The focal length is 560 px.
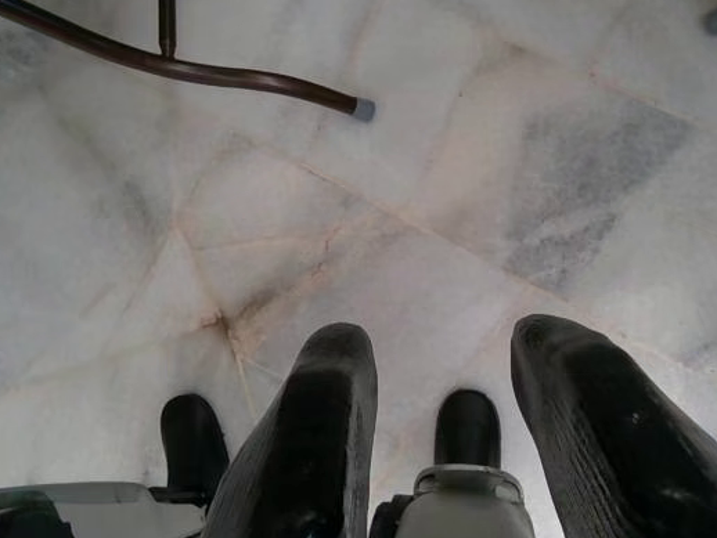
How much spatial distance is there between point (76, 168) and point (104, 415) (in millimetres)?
338

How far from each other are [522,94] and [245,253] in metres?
0.39

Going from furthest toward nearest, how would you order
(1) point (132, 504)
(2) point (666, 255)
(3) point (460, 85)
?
(3) point (460, 85) > (2) point (666, 255) > (1) point (132, 504)

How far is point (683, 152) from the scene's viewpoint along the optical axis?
619 millimetres

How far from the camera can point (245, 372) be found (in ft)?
2.28

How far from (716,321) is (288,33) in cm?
62.7

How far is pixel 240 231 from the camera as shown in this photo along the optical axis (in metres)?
0.72

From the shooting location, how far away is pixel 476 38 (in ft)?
2.27

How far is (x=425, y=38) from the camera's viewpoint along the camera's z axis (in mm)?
705

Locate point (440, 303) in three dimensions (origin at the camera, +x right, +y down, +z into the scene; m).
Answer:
(0.098, 0.041, 0.655)

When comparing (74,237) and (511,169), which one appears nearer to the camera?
(511,169)

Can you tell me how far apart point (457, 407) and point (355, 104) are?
0.38 meters

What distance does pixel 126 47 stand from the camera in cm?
59.6

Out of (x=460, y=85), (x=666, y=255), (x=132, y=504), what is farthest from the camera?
(x=460, y=85)

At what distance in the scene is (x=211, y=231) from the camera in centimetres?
73.1

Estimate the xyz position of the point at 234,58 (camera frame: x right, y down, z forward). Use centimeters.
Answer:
(-16.4, -28.0, 76.0)

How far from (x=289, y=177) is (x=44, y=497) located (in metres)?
0.45

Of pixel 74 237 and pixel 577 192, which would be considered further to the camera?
pixel 74 237

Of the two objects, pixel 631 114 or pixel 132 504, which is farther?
pixel 631 114

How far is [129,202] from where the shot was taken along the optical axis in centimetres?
76.3

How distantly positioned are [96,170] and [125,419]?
1.105 feet

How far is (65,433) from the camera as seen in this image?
2.403 ft

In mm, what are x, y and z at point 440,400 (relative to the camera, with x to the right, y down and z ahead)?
(96, 153, 640)
